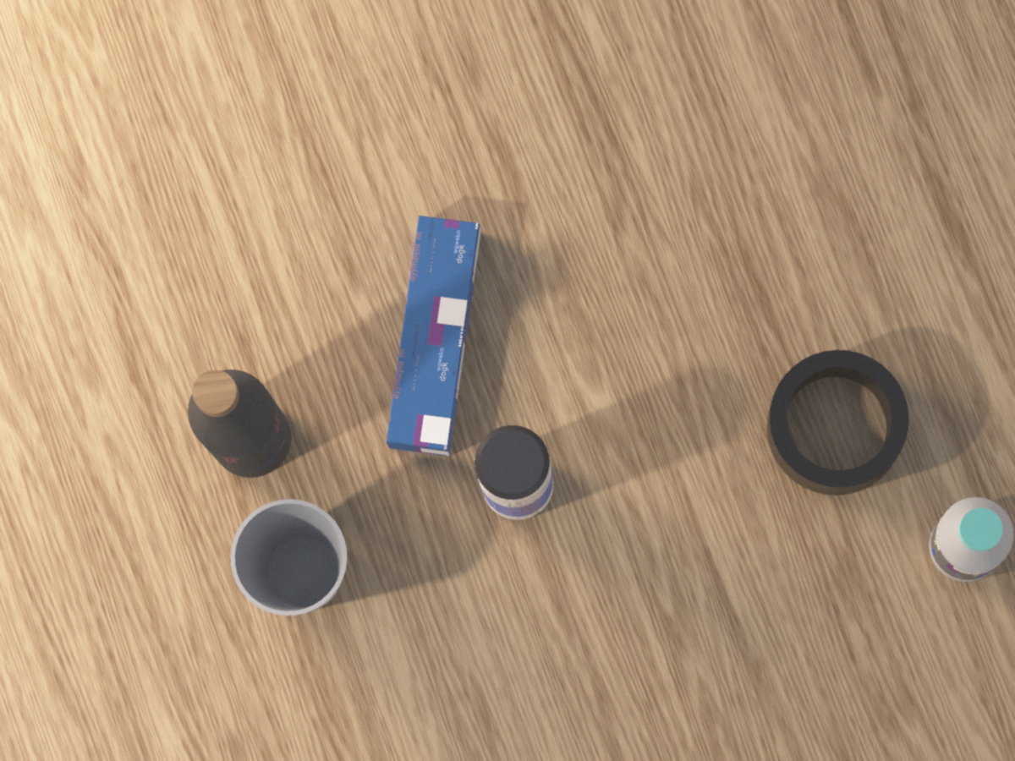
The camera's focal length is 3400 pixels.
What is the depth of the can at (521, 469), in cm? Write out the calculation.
Real span ≈ 5.2 cm
Edge pixels: (479, 484), (549, 460)
Span in the image = √((549 - 479)² + (484 - 460)²) = 74 px
Depth = focal length × real span / span in the image = 3400 × 5.2 / 74 = 238.9 cm
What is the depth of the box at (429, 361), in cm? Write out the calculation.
Real span ≈ 17.4 cm
Edge pixels: (417, 451), (450, 220)
Span in the image = √((450 - 417)² + (451 - 220)²) = 233 px
Depth = focal length × real span / span in the image = 3400 × 17.4 / 233 = 253.9 cm
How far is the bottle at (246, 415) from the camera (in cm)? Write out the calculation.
Real span ≈ 5.9 cm
Edge pixels: (204, 446), (272, 397)
Span in the image = √((272 - 204)² + (446 - 397)²) = 84 px
Depth = focal length × real span / span in the image = 3400 × 5.9 / 84 = 238.8 cm
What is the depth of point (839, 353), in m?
2.481
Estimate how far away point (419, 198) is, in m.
2.559
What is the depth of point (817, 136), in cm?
255.6
